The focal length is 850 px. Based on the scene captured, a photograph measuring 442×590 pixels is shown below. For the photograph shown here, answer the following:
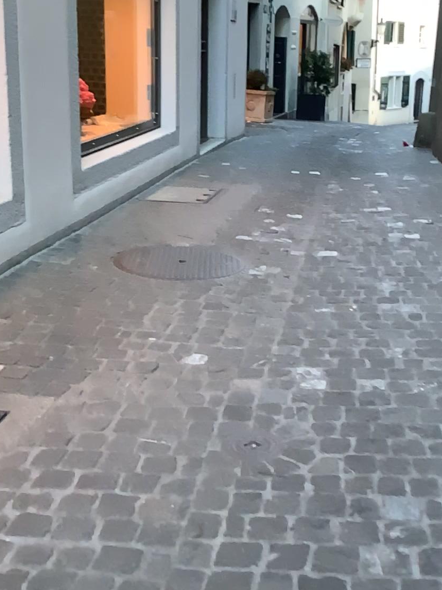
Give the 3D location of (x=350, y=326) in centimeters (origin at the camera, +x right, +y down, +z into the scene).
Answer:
(55, 14, 357)

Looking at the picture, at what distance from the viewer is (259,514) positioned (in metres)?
2.23

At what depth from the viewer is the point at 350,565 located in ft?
6.60

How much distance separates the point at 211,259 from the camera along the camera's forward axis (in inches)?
181

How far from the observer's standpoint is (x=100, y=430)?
8.84 ft

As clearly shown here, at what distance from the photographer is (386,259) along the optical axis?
4.56 m

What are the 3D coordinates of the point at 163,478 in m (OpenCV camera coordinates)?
(-0.16, 0.51, 2.42)

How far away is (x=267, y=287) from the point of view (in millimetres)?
4134

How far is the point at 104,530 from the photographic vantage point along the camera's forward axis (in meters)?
2.18

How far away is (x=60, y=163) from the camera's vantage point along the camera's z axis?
4.88 m

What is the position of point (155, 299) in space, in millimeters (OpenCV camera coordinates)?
(-300, 17, 3949)

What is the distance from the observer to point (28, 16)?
4.42 meters
